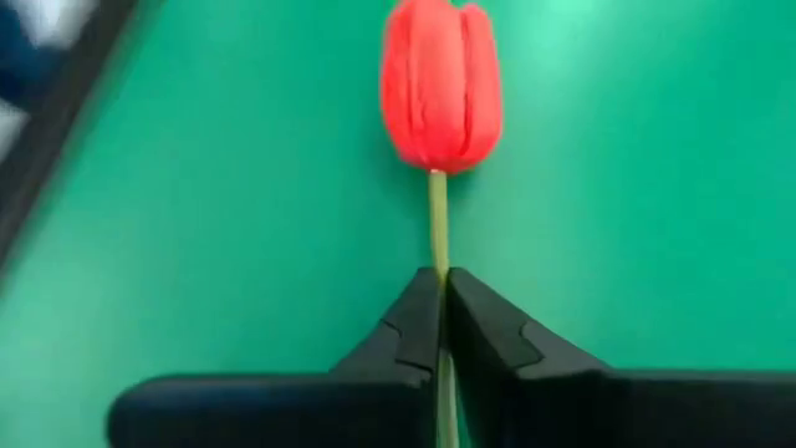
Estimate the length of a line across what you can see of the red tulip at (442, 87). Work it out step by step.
True size ~ 3.1 cm
Edge pixels: (381, 87), (499, 87)
Size in the image = 499 - 381 = 118 px
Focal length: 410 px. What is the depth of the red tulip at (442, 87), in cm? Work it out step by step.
Depth = focal length * true size / size in the image = 410 * 3.1 / 118 = 10.8 cm
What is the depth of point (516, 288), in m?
0.12
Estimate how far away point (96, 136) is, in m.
0.13
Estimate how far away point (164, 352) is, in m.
0.11
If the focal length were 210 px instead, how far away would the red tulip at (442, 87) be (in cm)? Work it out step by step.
Depth = focal length * true size / size in the image = 210 * 3.1 / 118 = 5.5 cm
